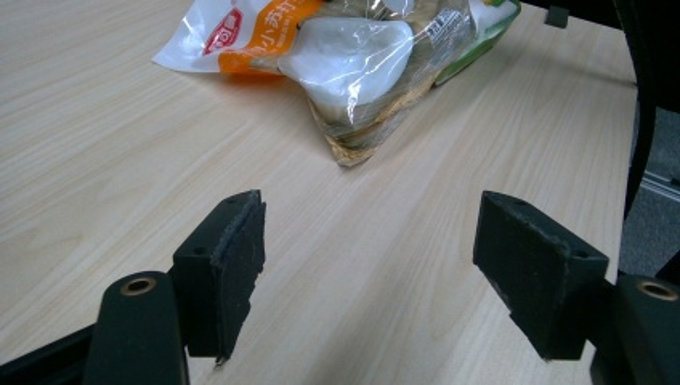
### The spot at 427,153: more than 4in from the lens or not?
yep

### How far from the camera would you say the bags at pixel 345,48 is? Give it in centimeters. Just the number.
22.0

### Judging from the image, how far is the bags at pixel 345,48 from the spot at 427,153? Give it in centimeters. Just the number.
8.5

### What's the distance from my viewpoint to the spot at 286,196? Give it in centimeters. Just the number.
19.8

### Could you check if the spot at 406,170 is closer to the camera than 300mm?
yep

